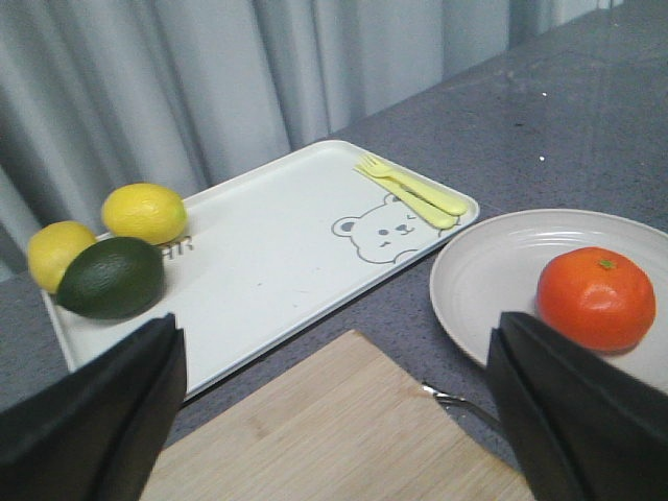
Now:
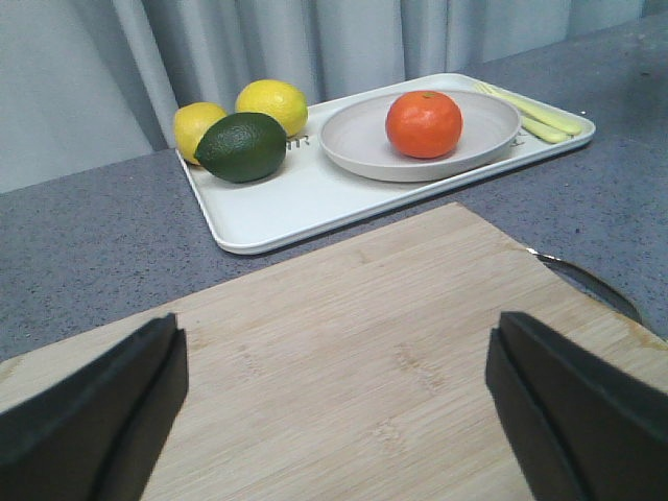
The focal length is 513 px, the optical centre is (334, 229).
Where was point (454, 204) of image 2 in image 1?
[352, 331]
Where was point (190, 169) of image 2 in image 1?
[55, 304]
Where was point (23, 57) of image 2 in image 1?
out of view
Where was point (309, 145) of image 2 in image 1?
[193, 250]
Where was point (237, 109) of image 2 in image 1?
[104, 220]
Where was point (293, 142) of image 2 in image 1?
[175, 247]
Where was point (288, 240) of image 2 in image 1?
hidden
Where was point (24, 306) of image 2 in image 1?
out of view
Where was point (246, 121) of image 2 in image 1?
[111, 254]
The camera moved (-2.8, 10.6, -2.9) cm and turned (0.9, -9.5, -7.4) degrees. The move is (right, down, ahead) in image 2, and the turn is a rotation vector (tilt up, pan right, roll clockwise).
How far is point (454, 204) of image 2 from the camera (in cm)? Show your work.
Same point in image 1: (352, 331)
Lens distortion: small
With the camera's turn undone = (352, 331) rotated by (-0.9, 9.5, 7.4) degrees = (424, 348)
Disparity in y = 348 - 204 = 144 px
Pixels from centre = 348 - 229 = 119 px
Depth = (focal length * move down - pixels from centre * move ahead) / disparity = (513 * 10.6 - 119 * (-2.9)) / 144 = (5437.8 - (-345.1)) / 144 = 5782.9 / 144 = 40.2 cm
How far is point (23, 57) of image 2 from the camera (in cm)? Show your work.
Same point in image 1: out of view, so can't triangulate
Estimated depth ≈ 49.7 cm
